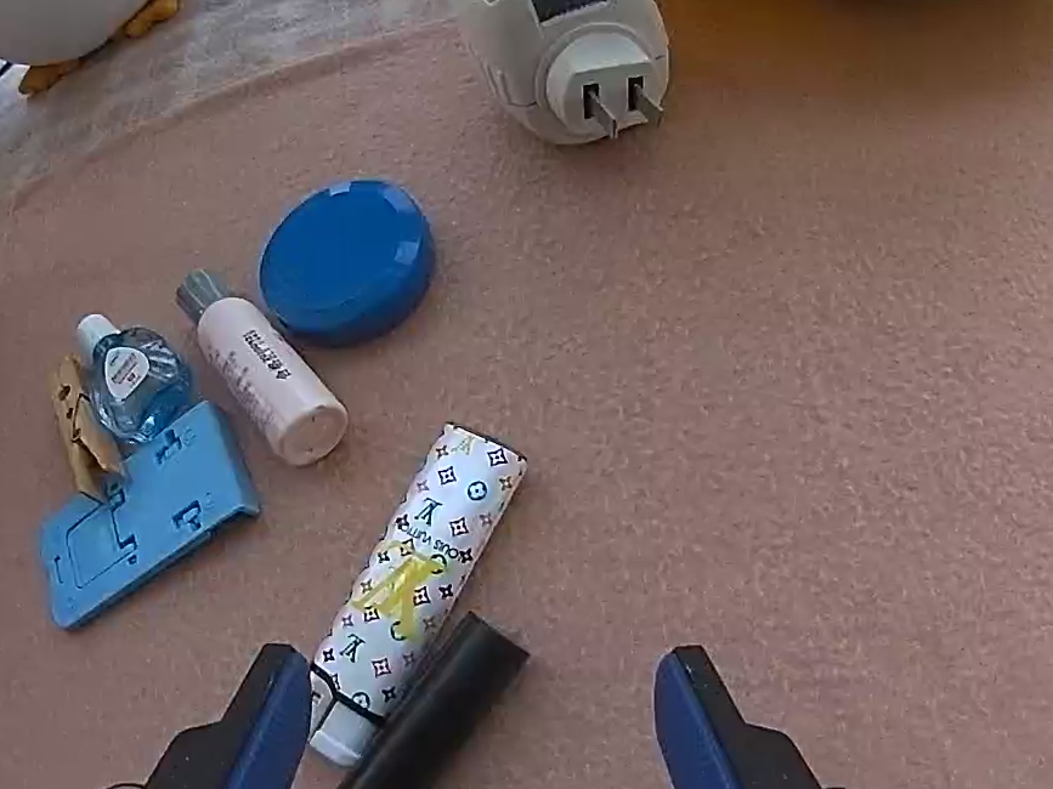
- Could the gripper sweep through the whole right half of the photo and hit the white bottle at <264, 372>?
= no
- Suppose the image were accidentally flipped left-to-right. On which side of centre would the blue lid then be, right or left?
= right
- Does the white bottle at <264, 372> sit sideways between the black cylinder at <465, 673> and the image's right edge?
= no
- Would the centre of the photo get closer to the blue lid if the blue lid were nudged slightly rightward?
= yes
